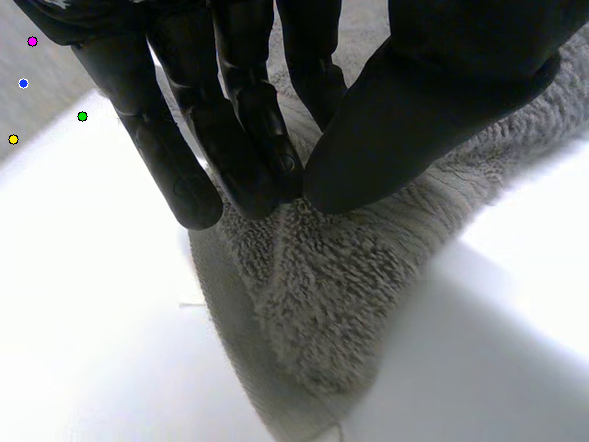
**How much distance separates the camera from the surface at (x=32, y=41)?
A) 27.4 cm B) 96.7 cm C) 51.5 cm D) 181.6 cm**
C)

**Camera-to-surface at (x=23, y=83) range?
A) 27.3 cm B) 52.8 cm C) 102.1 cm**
B)

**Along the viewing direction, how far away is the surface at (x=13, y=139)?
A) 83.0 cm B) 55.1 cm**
B)

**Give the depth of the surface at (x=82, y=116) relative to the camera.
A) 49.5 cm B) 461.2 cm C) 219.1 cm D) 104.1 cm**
A)

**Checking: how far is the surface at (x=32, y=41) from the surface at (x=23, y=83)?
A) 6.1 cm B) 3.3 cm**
A)

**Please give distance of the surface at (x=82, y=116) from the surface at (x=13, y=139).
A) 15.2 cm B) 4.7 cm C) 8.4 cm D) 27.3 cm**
A)

